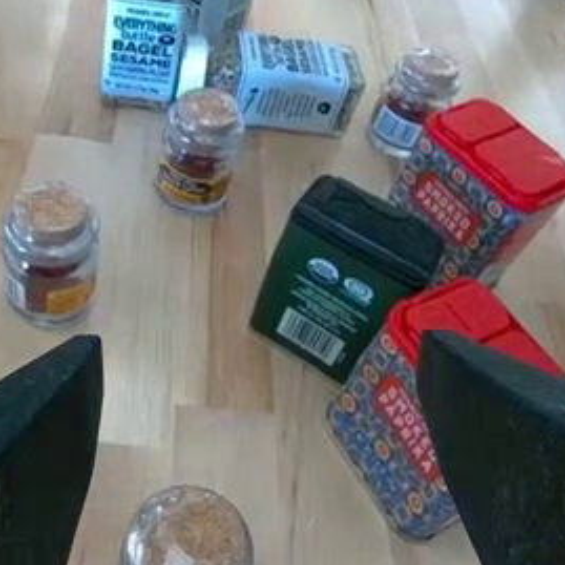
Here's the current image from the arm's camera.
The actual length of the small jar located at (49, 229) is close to 6 centimeters.
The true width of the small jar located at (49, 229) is 4 centimeters.
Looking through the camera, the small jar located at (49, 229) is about 27 centimeters away.
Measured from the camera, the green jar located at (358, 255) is 26 centimeters away.
